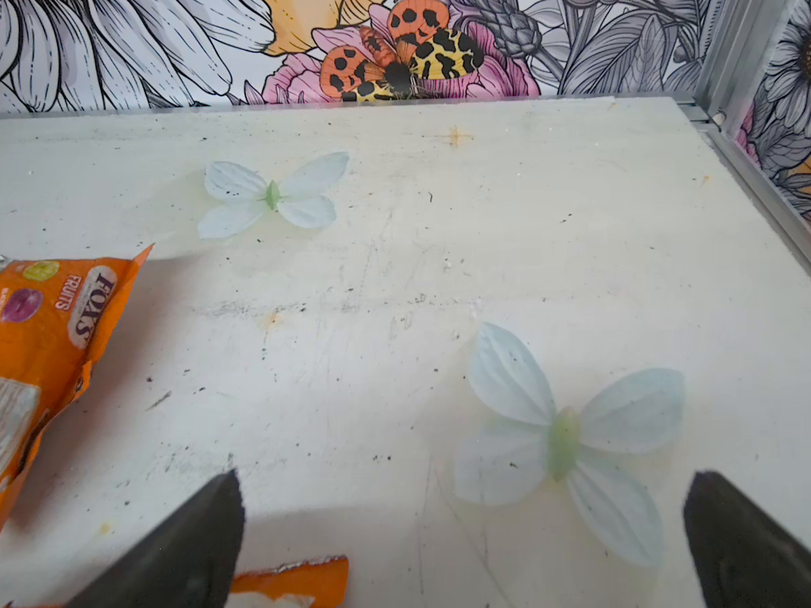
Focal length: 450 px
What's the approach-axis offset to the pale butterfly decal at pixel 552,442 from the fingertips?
0.079 m.

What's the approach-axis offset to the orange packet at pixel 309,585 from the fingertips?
0.031 m.

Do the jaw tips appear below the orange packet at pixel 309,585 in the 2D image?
No.

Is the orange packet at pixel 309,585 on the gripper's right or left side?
Left.

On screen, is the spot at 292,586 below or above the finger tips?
Below.

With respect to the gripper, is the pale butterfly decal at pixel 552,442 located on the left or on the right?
Right.

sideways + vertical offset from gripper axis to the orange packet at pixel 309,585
Left: 0.054 m / down: 0.087 m.

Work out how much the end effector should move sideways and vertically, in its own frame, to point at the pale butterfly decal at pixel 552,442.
Right: 0.040 m / down: 0.078 m.

